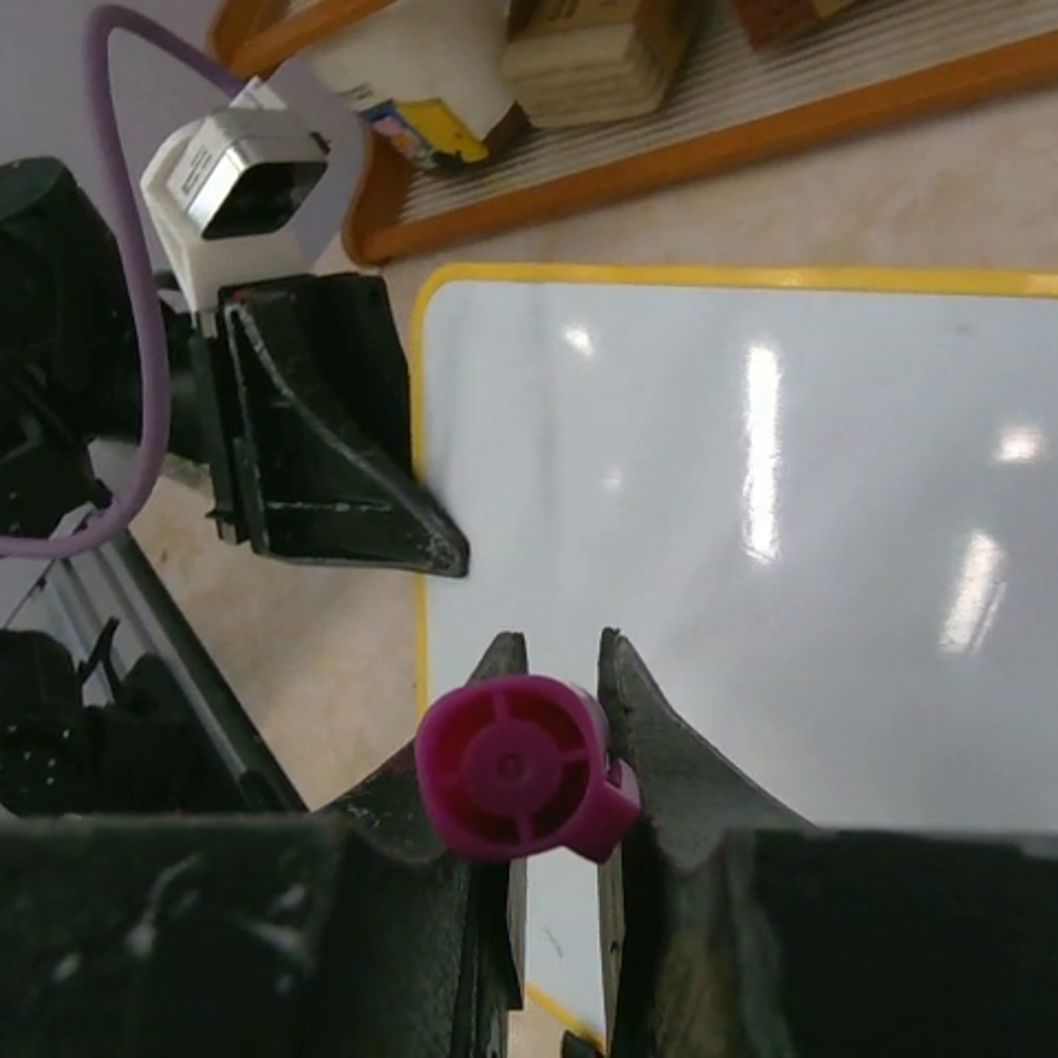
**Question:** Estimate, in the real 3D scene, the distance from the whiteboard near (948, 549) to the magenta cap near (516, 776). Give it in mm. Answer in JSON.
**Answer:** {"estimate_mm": 156}

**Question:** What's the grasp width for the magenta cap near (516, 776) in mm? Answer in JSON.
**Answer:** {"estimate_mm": 15}

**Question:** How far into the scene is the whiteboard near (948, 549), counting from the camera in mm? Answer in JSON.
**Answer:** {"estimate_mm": 200}

